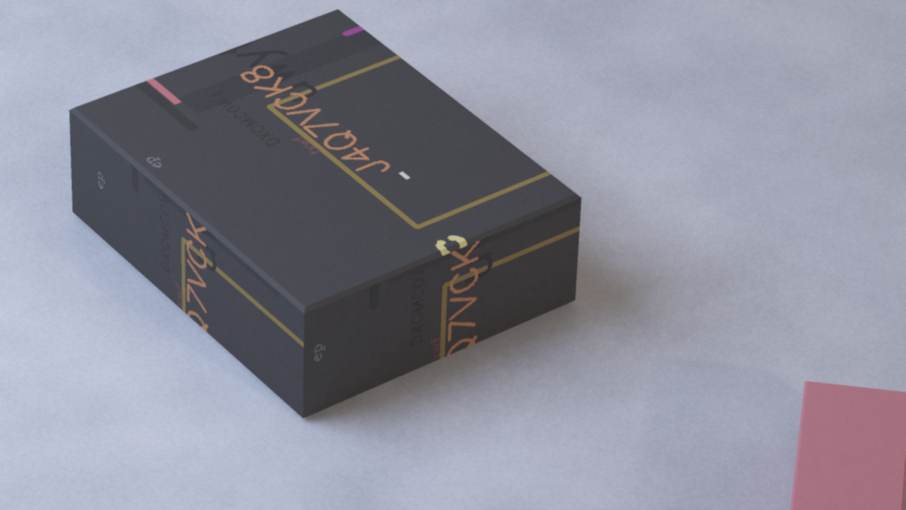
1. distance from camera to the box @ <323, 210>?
approximately 30.9 inches
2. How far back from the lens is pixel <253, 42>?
approximately 32.8 inches
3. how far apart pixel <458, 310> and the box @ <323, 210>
approximately 1.3 inches
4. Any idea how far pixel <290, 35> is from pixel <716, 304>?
approximately 4.2 inches
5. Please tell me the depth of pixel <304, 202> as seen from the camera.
approximately 31.0 inches
